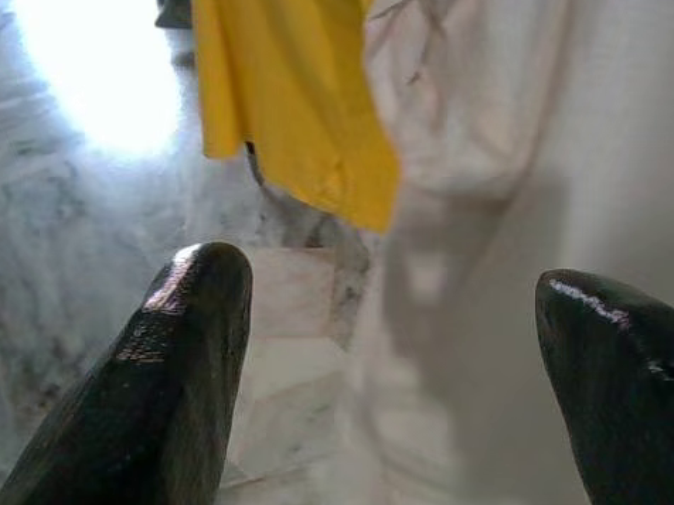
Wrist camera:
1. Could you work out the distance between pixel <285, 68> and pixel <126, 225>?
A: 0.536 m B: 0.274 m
A
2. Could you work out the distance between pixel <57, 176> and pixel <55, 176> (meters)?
0.003 m.
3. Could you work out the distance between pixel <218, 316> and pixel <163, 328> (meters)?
0.011 m.
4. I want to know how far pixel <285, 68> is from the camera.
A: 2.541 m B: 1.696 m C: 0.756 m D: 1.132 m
C
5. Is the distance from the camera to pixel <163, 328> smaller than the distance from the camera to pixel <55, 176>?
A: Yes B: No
A
